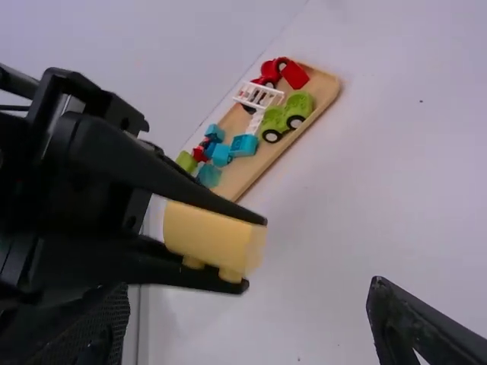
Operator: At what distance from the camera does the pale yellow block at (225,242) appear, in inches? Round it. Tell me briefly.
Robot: Roughly 4 in.
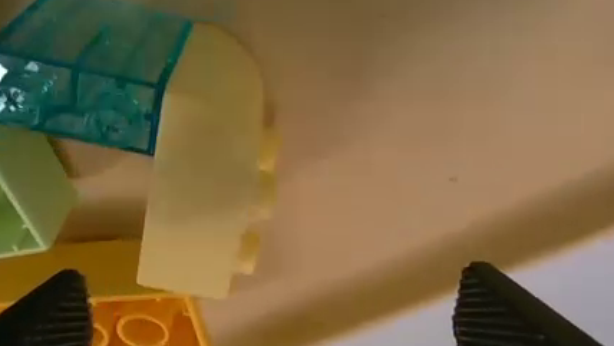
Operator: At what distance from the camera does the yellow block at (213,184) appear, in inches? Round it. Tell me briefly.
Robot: Roughly 4 in.
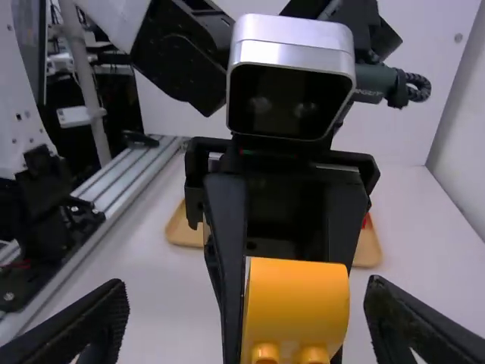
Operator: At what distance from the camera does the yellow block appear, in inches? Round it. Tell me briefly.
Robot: Roughly 4 in.
